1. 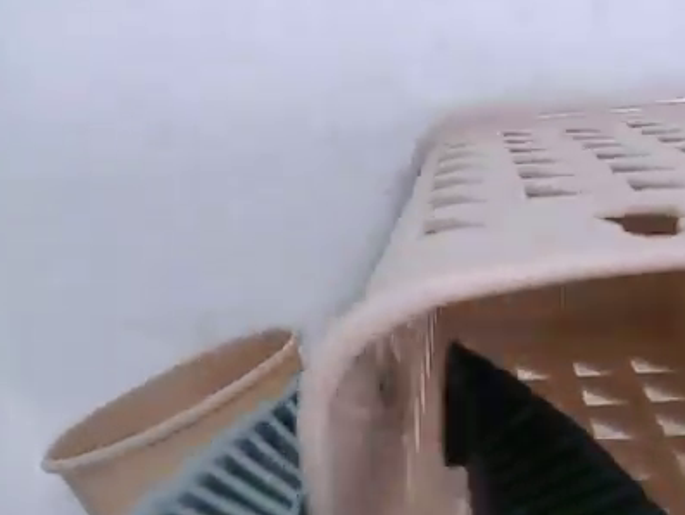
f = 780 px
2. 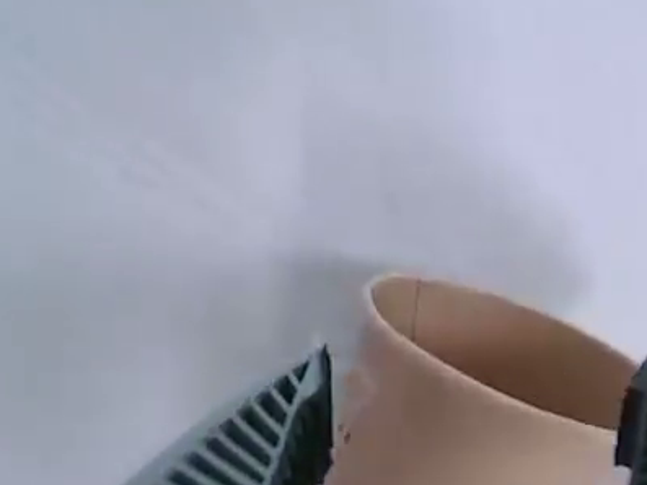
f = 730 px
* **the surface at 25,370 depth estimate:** 8.4 inches
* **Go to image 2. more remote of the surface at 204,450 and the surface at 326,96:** The surface at 326,96
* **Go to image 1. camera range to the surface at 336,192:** 9.9 inches
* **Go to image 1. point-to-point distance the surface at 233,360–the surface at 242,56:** 3.8 inches
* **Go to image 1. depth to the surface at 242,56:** 9.9 inches
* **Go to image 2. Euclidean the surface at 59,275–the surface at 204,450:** 4.8 inches
